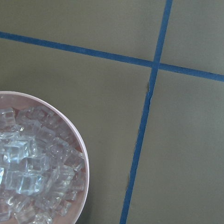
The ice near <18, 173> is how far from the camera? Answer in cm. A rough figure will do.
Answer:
31cm
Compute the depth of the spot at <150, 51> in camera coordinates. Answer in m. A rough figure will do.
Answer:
0.34m
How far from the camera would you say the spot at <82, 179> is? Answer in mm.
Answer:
289mm
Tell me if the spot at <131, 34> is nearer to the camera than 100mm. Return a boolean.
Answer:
false
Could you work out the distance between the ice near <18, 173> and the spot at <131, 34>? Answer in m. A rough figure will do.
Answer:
0.27m
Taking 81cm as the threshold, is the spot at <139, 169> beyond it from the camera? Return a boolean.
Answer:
false
